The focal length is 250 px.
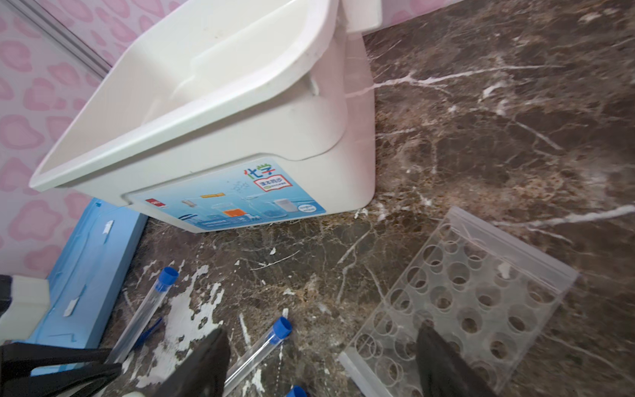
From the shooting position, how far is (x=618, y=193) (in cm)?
17.3

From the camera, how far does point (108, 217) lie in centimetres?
53.3

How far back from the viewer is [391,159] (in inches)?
10.85

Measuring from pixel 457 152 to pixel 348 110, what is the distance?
12.8 centimetres

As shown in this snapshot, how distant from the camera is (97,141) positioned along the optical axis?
0.976 feet

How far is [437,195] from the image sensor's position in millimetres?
233

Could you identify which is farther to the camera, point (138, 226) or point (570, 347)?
point (138, 226)

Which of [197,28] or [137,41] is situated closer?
[197,28]

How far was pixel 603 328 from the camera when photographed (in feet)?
0.49

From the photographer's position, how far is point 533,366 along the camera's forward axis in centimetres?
15.5

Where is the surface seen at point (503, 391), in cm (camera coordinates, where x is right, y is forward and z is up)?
(11.6, 15.6, -11.2)

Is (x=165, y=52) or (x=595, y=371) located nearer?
(x=595, y=371)

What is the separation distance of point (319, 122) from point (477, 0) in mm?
331

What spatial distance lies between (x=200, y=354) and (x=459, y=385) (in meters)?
0.07

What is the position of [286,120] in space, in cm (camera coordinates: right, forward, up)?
(-1.8, 14.9, 4.3)

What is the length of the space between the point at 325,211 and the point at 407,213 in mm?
80

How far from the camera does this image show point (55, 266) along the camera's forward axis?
529 mm
